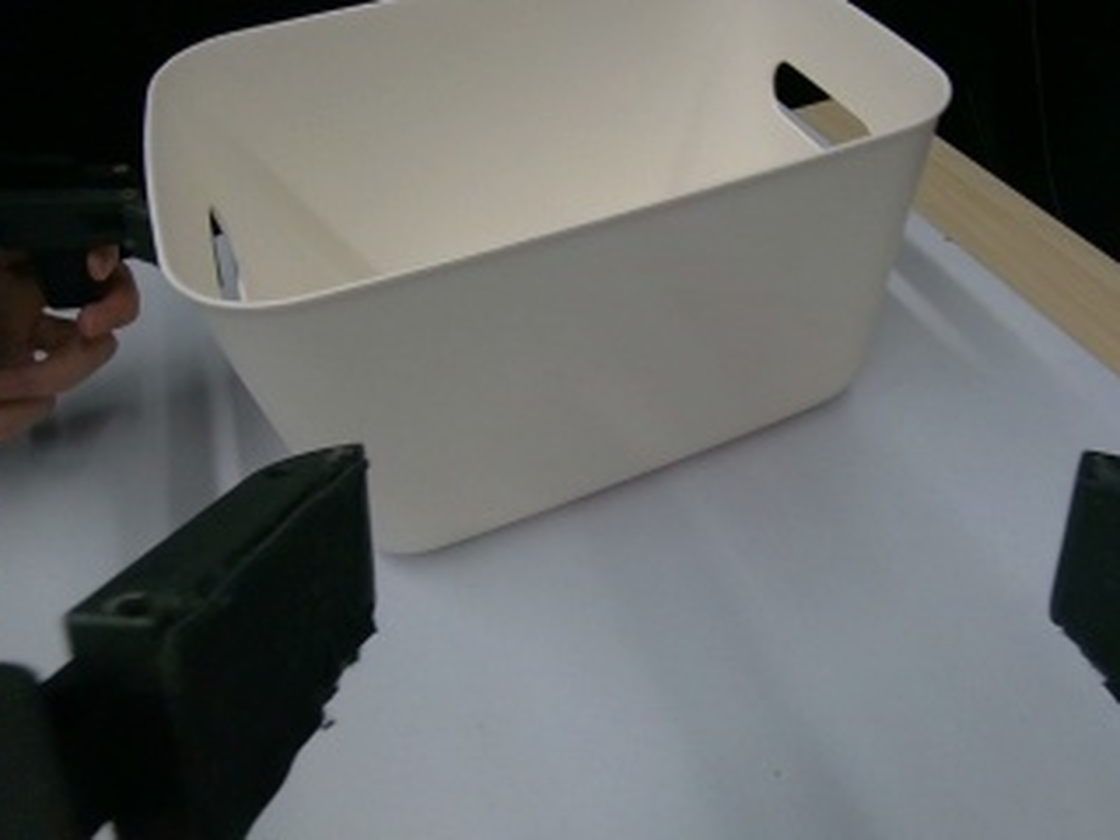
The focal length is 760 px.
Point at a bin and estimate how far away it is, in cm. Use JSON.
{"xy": [596, 330], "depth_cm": 25.3}
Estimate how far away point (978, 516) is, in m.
0.313
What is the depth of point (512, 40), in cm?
36.0
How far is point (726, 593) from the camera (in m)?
0.301
